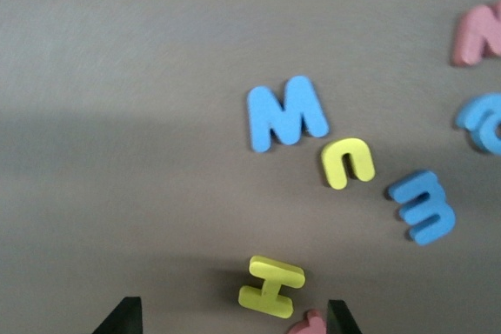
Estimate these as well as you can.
Quick check: is the pink letter at <490, 30> more than 0.1 m away from the fingertips on the gripper, as the crow flies?
A. Yes B. No
=> A. Yes
Which side of the image would the blue letter at <269, 116> move toward on its way to the pink letter at <490, 30>, the left or the right?
A. left B. right
=> B. right
In the image, going from the blue letter at <269, 116> to the pink letter at <490, 30>, is the direction up or down?
A. down B. up
=> B. up
